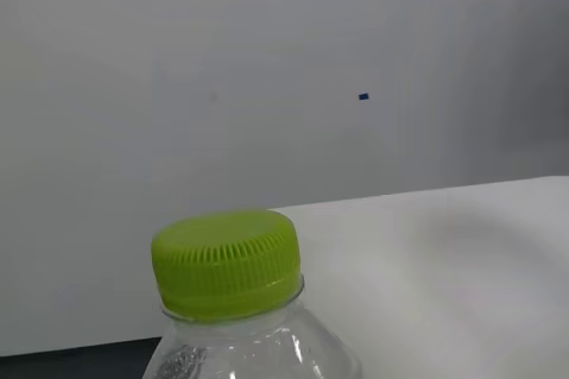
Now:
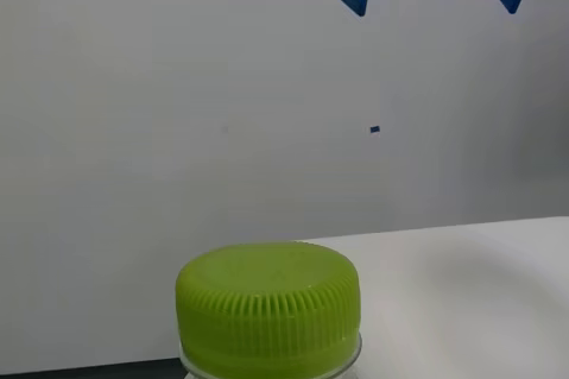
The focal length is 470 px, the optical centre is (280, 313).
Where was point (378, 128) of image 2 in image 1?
[367, 95]
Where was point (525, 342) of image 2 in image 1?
[520, 296]
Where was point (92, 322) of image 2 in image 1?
[82, 302]
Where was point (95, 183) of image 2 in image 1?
[79, 158]
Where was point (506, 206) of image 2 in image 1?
[498, 173]
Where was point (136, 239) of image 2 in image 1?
[123, 215]
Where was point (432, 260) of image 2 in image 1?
[425, 221]
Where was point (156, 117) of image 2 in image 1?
[139, 87]
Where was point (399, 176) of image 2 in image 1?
[390, 145]
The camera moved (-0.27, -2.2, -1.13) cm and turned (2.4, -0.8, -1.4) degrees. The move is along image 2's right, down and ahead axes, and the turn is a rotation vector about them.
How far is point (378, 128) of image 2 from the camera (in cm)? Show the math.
Same point in image 1: (367, 95)
Lens distortion: small
Without the rotation = (367, 95) rotated by (-2.4, 0.8, 1.4) degrees = (377, 120)
Shift in y = 120 - 128 = -8 px, too small to triangulate
Depth ≈ 154.8 cm
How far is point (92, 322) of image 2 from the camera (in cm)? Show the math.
Same point in image 1: (82, 302)
Lens distortion: small
Without the rotation = (82, 302) rotated by (-2.4, 0.8, 1.4) degrees = (90, 317)
Shift in y = 317 - 322 = -5 px, too small to triangulate
Depth ≈ 181.2 cm
